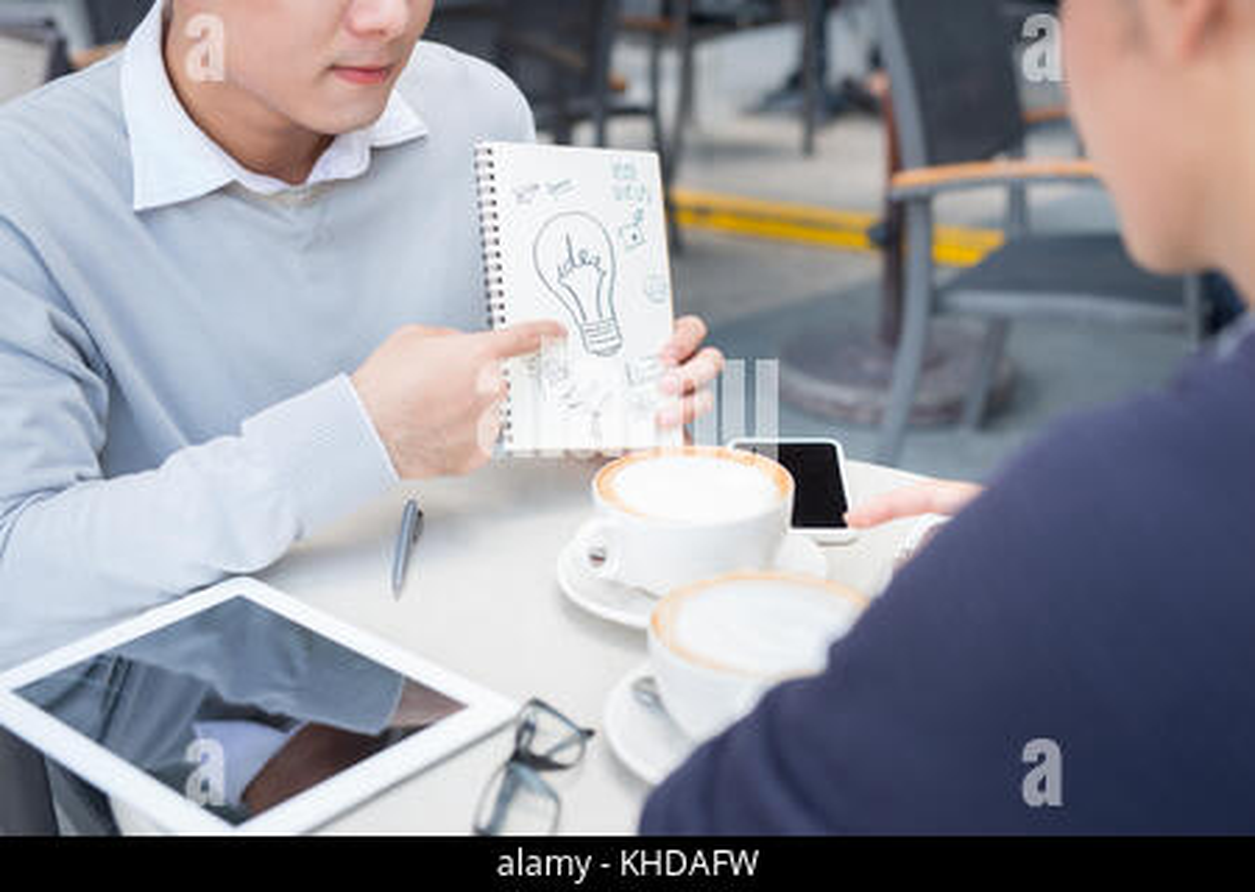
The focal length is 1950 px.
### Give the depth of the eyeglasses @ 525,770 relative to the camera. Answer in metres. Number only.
0.99

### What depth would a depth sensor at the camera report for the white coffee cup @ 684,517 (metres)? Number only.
1.13

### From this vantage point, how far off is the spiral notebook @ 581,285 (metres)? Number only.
1.26

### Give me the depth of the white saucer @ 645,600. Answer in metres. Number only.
1.15

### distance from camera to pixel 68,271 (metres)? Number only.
1.33

